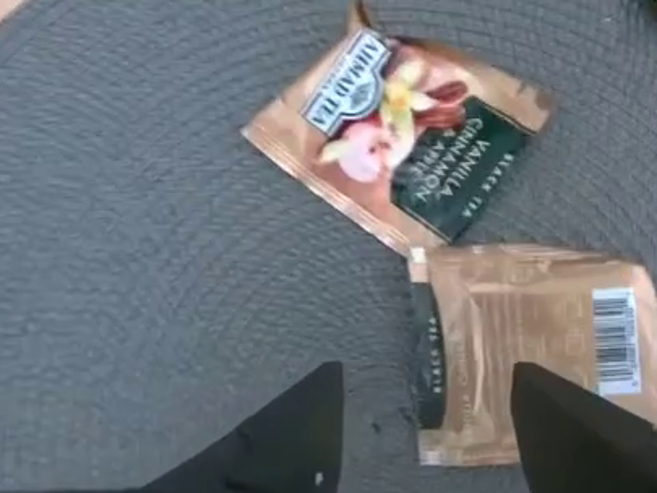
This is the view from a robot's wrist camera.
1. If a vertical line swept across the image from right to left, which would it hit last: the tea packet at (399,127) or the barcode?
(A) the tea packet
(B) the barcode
A
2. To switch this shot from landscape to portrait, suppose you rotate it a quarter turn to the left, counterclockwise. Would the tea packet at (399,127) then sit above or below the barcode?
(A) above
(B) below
B
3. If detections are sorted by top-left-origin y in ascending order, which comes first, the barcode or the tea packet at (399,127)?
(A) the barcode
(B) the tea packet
B
